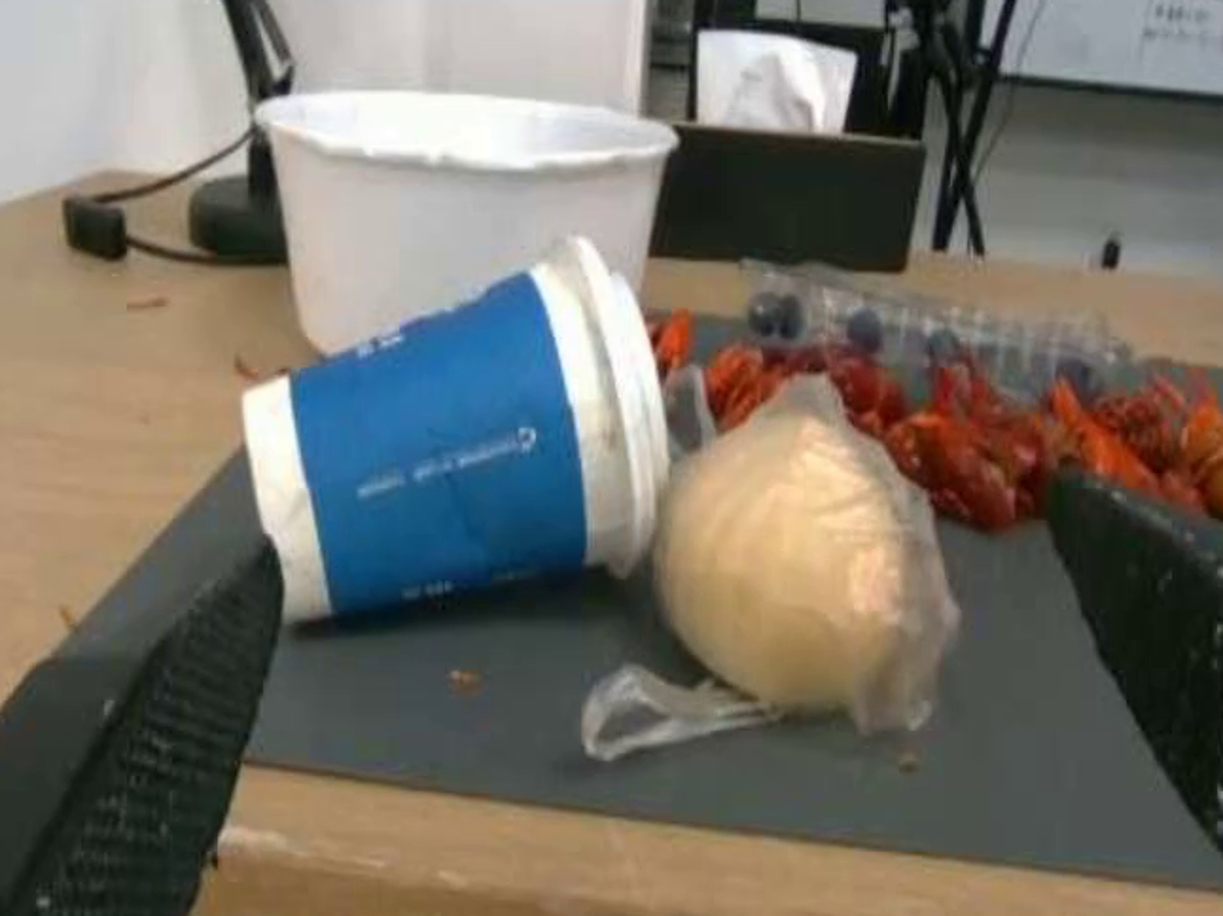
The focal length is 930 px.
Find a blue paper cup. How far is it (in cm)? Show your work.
Location: (478, 449)
Edges: (253, 470), (659, 394)
Size in pixels = sqrt((659 - 253)^2 + (470 - 394)^2) = 413 px
Physical size ≈ 12.4 cm
Depth = focal length * physical size / size in pixels = 930 * 12.4 / 413 = 27.9 cm
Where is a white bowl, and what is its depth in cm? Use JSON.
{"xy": [421, 199], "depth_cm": 41.5}
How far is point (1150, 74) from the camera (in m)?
2.38
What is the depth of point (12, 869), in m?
0.07
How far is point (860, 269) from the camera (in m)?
0.73
